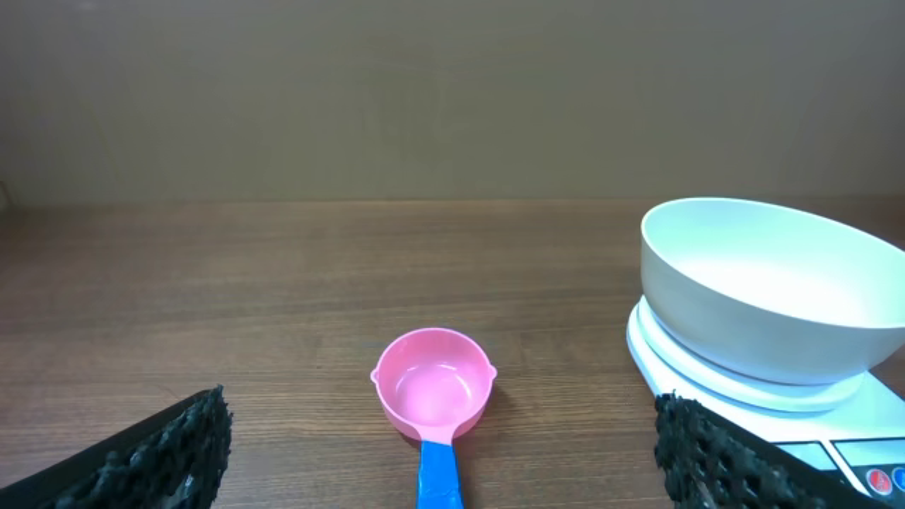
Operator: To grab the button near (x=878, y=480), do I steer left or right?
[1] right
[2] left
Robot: 1
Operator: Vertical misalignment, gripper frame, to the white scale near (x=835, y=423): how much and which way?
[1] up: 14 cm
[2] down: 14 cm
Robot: 2
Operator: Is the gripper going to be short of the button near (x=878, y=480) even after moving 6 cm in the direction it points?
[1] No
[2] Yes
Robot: 2
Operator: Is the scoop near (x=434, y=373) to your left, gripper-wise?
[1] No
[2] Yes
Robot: 2
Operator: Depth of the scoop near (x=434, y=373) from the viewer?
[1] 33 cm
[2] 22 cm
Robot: 1
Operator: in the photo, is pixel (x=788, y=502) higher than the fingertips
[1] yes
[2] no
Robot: 2
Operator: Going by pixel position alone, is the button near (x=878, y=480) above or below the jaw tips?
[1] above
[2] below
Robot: 2
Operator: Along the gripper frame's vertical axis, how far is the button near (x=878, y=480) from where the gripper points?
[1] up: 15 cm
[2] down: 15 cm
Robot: 2
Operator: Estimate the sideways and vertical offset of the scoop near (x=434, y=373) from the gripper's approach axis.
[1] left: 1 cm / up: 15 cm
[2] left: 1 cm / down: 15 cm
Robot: 2
